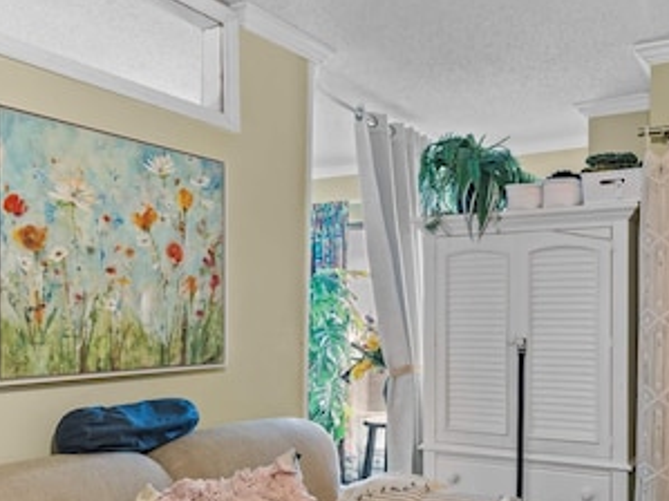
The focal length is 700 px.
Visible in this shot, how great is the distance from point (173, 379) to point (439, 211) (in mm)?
1576

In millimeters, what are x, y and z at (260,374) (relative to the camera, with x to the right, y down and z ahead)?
(-284, 514, 2948)

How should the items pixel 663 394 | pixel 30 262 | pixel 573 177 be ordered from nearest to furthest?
pixel 30 262, pixel 663 394, pixel 573 177

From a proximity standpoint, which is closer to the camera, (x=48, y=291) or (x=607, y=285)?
(x=48, y=291)

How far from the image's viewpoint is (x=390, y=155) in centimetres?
384

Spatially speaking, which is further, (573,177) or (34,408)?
(573,177)

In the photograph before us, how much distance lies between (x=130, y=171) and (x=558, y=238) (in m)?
1.79

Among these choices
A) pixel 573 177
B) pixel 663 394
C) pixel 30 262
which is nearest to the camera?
pixel 30 262

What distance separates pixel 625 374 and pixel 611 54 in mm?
1414

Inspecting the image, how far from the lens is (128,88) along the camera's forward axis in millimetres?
2534

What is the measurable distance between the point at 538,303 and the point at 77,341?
190 cm

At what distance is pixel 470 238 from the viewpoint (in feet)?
11.2

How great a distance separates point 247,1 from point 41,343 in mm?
1447

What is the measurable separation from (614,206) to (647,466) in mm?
1140

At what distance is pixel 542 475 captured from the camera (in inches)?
121

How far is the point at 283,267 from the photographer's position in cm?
307

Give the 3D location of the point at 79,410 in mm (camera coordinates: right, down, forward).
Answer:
(-739, 488, 2254)

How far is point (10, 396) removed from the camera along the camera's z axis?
2184 millimetres

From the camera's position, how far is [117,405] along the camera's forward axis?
2405 mm

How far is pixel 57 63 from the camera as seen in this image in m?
2.35

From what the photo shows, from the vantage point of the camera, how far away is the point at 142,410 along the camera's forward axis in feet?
7.71

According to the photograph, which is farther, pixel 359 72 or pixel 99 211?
pixel 359 72

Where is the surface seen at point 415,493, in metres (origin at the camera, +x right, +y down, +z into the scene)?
(0.29, 0.89, 2.49)
